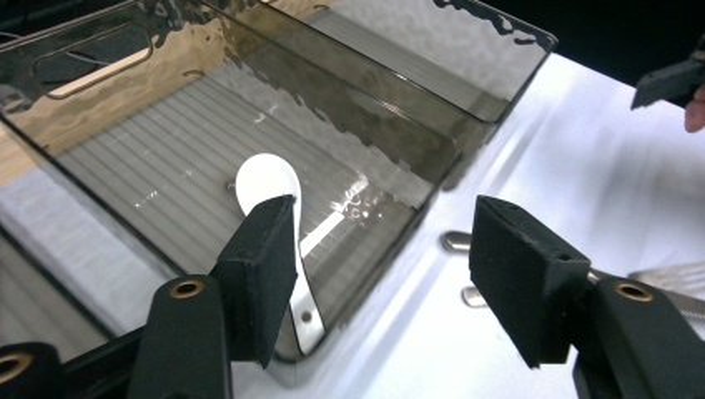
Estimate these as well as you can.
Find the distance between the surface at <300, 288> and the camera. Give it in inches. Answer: 8.7 in
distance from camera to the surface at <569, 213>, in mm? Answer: 298 mm
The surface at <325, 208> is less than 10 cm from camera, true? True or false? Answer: false
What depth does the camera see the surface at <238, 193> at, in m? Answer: 0.246 m
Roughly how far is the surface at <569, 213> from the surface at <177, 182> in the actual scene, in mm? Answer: 313 mm
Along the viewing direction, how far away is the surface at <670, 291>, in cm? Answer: 26.3 cm
